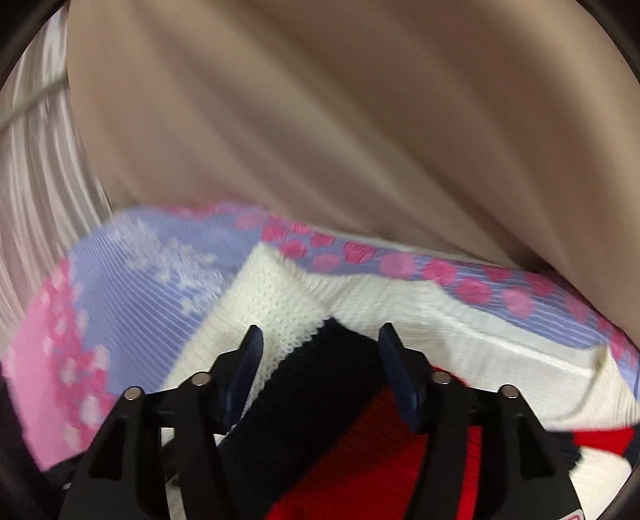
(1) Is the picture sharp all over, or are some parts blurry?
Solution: The knit and gripper look fairly clear, while the beige material at the top is soft and blurry.
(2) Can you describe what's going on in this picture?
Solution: A black two-fingered gripper reaches in from the bottom over a knitted garment in white, black and red. Under the garment is a blue and pink patterned fabric, and a large smooth expanse of beige material fills the top of the view. Some striped, pale material shows at the upper left.
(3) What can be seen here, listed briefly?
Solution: Black gripper, knitted garment, patterned fabric, beige material, striped material
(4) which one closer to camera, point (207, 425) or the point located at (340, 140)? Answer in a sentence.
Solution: Point (207, 425) and the point located at (340, 140) differ in depth, and the closer of them is point (207, 425).
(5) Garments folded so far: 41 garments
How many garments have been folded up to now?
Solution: 41 garments
